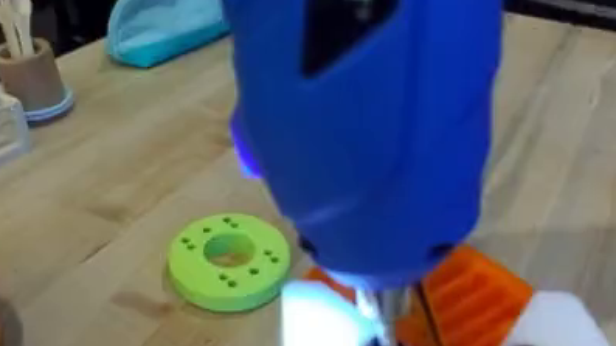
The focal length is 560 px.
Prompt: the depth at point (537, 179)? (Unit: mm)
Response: 536 mm from the camera.

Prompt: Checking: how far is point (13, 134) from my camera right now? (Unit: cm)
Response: It's 51.7 cm away.

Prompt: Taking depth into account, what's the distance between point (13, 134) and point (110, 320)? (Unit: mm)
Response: Around 252 mm, point to point.

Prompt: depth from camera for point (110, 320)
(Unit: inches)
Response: It's roughly 14.4 in from the lens.

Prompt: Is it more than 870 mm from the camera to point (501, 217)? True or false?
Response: false

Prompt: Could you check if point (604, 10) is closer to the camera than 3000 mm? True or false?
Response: true

